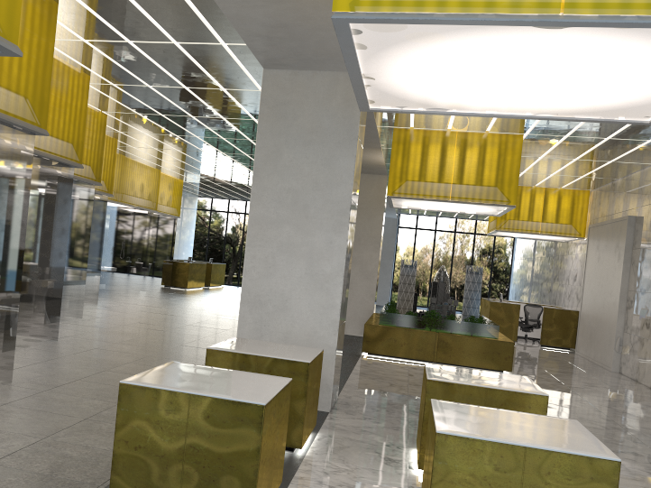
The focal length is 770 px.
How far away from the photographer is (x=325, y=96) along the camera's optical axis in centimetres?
1246

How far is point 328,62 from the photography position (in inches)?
469

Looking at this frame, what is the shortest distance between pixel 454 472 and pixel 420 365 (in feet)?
45.6

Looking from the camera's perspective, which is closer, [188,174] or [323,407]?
[323,407]

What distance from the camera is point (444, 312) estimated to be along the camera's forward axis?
22.4 metres

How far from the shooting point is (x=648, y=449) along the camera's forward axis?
503 inches

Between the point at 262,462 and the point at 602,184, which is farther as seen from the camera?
the point at 602,184

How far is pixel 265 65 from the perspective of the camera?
485 inches

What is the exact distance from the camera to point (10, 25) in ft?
20.2

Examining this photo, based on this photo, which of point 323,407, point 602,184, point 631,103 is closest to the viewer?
point 631,103

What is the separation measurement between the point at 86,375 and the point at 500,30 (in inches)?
367

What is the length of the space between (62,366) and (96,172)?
9.10 meters

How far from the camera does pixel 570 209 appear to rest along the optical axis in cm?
3037

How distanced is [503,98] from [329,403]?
19.7 ft

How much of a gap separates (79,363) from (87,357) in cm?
73

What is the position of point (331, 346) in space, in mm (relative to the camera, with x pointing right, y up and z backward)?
(63, -1623, -12315)

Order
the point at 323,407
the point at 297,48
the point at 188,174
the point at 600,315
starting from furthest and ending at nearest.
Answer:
the point at 188,174 → the point at 600,315 → the point at 323,407 → the point at 297,48

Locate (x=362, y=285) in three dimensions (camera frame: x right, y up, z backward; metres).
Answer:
(1.16, -1.38, -26.06)

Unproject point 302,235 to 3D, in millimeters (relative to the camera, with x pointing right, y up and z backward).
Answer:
(-386, 128, -12415)

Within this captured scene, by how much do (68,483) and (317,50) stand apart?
23.0 feet

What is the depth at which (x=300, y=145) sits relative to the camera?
40.9 feet

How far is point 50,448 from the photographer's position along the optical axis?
802 centimetres

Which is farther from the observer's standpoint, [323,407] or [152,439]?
[323,407]
